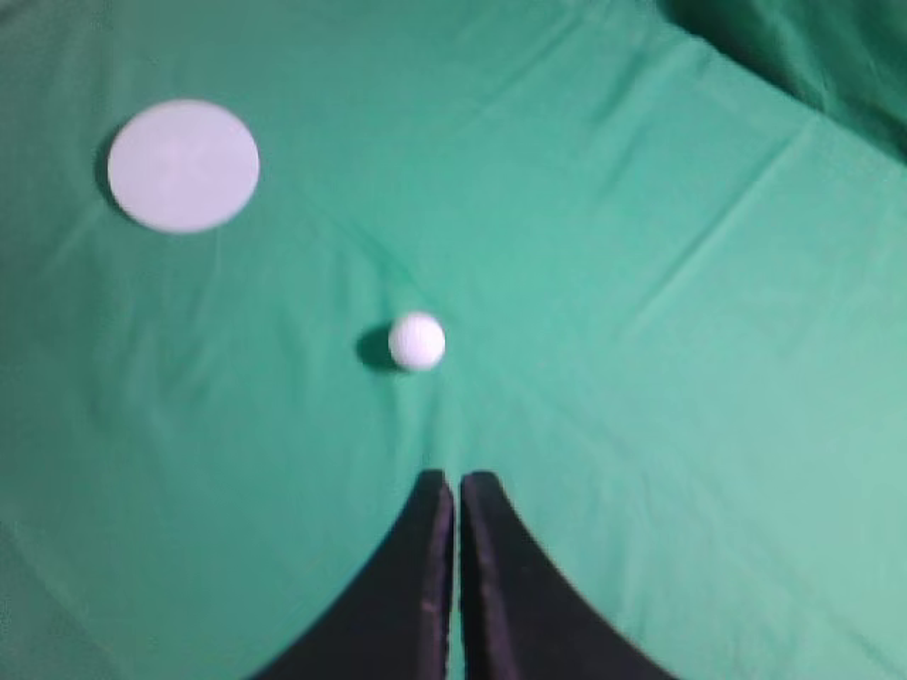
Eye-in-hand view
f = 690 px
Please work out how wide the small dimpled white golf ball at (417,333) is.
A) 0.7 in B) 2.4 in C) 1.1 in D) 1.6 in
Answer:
D
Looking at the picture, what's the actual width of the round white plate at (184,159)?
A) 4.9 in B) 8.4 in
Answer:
A
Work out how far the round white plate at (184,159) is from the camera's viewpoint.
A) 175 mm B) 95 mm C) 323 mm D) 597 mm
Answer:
D
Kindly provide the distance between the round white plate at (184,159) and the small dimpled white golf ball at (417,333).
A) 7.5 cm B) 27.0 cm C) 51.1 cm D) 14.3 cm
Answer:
B
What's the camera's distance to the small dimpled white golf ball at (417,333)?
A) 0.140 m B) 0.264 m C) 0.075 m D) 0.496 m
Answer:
D
